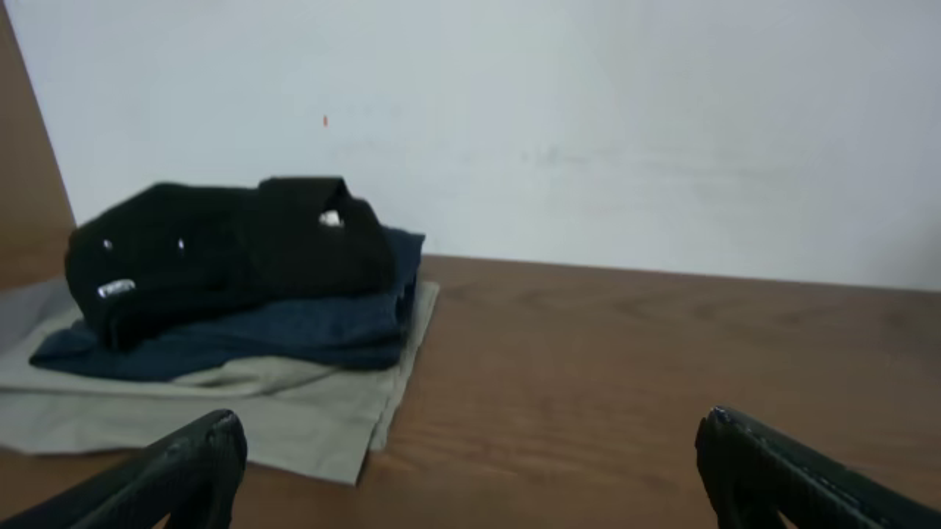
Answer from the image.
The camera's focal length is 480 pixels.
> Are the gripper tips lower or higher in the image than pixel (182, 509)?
higher
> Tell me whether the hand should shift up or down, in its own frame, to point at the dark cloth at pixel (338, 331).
down
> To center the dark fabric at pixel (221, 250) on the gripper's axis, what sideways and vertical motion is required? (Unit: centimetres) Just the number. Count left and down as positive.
(+20.1, +8.3)
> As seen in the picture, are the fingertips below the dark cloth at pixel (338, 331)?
yes
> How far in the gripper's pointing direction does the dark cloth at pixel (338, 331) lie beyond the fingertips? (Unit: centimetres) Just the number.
23.0
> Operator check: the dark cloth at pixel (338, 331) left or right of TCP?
left
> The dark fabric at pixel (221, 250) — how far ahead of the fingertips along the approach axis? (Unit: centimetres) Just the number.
27.2
